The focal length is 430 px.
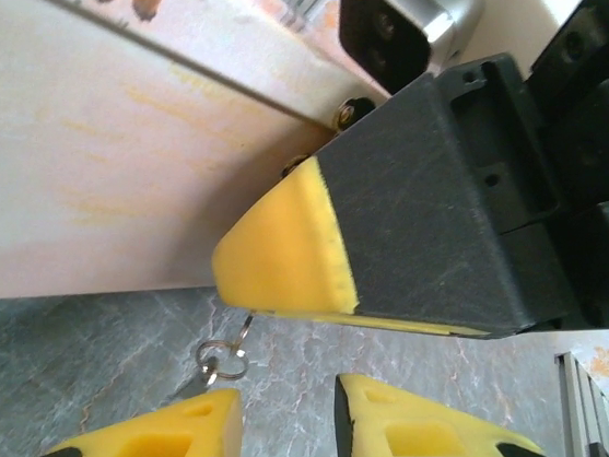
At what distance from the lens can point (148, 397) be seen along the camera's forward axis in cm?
15.4

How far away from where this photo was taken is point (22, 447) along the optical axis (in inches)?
4.62

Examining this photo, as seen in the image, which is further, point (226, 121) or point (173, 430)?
point (226, 121)

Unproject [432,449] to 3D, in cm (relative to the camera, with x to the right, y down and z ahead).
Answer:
(2.2, 3.7, 7.3)

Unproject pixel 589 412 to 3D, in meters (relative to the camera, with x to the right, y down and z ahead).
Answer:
(0.367, 0.237, 0.562)

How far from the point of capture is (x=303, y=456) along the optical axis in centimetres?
18.9

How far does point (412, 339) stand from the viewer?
33.0cm

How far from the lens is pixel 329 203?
0.10 metres

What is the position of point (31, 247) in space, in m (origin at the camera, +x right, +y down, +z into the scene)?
(-0.061, 0.004, 0.092)

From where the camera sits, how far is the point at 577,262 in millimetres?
91

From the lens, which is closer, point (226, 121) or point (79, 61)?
point (79, 61)

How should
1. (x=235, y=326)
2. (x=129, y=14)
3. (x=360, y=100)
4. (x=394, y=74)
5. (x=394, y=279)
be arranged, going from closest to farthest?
(x=129, y=14), (x=394, y=279), (x=360, y=100), (x=394, y=74), (x=235, y=326)

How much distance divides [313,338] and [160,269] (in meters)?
0.14

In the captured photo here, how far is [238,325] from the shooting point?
0.21 meters

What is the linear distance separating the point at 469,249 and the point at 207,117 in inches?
2.36

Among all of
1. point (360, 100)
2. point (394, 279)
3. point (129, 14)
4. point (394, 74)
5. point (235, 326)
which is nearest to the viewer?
point (129, 14)

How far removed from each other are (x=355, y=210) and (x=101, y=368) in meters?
0.11

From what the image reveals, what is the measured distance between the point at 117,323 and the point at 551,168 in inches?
5.92

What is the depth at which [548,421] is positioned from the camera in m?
0.44

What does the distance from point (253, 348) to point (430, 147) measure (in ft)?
0.48

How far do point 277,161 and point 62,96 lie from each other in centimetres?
5.5

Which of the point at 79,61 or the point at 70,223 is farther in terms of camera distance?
the point at 70,223

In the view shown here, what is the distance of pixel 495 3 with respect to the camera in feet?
0.42
